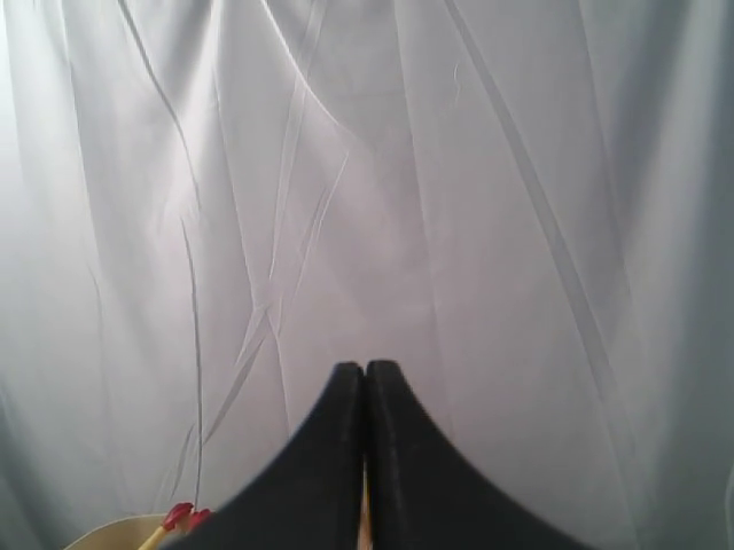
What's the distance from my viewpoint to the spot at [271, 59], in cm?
about 84.9cm
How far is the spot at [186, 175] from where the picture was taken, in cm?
about 89.0cm
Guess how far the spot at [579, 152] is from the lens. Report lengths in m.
about 0.777m
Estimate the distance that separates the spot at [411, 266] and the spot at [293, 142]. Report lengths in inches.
about 10.1in
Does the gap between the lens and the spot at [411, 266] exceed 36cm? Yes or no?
yes
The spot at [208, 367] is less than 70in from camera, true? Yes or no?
yes
